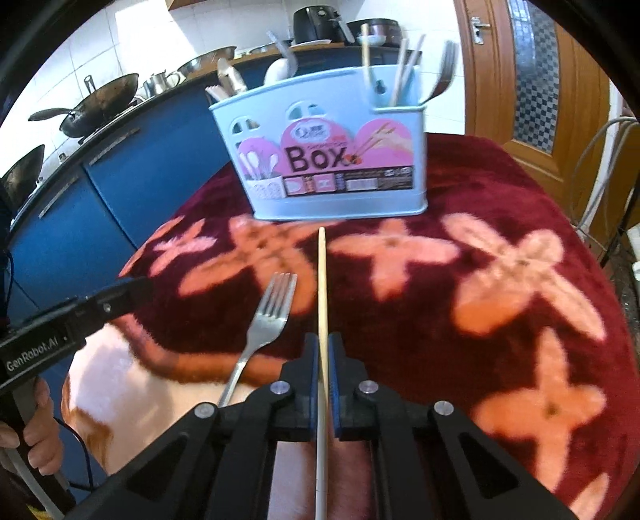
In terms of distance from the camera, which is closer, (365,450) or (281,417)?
(281,417)

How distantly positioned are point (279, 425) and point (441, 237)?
0.191m

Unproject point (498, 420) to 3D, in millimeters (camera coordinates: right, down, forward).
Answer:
(92, 74, 87)

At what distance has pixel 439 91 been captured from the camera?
0.124m

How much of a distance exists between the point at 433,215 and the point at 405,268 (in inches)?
3.31

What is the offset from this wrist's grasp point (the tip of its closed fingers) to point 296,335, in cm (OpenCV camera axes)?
(-1.6, -0.1, 2.2)

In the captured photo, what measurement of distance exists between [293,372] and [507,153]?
471 mm

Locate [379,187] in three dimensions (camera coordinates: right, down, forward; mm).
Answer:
(53, -82, 207)

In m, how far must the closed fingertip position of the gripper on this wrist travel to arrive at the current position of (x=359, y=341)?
0.024

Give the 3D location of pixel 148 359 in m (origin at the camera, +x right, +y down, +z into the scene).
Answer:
(-0.141, 0.066, 0.157)

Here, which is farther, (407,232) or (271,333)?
(407,232)

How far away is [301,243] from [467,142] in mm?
367

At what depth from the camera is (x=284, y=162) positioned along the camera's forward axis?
0.666 feet

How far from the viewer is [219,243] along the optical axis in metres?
0.246

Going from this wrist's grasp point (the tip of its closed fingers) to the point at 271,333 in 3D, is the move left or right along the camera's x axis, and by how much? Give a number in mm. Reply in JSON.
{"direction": "left", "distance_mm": 33}

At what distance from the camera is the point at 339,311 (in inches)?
6.15

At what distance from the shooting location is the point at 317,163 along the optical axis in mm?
198

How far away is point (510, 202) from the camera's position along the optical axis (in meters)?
0.208

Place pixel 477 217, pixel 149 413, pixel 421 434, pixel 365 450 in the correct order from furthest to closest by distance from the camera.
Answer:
pixel 477 217 → pixel 149 413 → pixel 365 450 → pixel 421 434

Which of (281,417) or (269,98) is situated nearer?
(281,417)

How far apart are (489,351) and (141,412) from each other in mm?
240

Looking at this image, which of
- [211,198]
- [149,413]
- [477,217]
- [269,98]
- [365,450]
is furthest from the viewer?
[211,198]

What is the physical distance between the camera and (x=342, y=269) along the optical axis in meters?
0.182

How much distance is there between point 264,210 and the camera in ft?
0.849

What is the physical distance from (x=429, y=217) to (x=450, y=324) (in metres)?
0.122

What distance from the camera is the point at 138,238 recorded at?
1.751 ft

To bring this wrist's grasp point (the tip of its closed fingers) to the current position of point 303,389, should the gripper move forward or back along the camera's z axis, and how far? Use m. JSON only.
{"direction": "back", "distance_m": 0.050}
